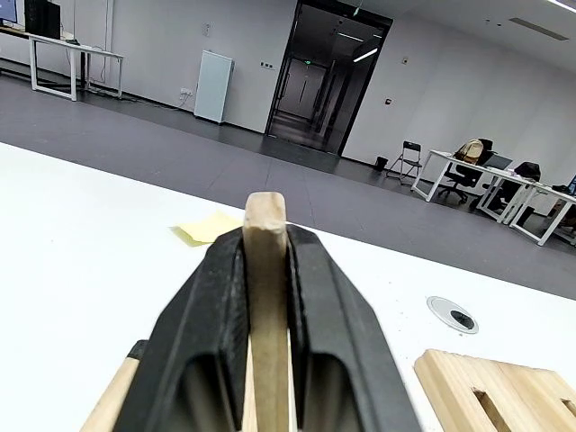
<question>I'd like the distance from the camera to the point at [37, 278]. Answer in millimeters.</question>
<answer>I'd estimate 224mm.</answer>
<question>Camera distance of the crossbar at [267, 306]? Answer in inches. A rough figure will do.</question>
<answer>It's roughly 3in from the lens.</answer>
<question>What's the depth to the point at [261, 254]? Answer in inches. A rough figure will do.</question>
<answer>The depth is 3in.</answer>
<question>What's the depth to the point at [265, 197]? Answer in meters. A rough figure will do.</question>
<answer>Around 0.09m.</answer>
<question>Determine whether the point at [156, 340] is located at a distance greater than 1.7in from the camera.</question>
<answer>Yes.</answer>
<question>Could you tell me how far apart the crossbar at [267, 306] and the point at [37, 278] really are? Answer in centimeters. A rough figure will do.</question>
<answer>My estimate is 25cm.</answer>
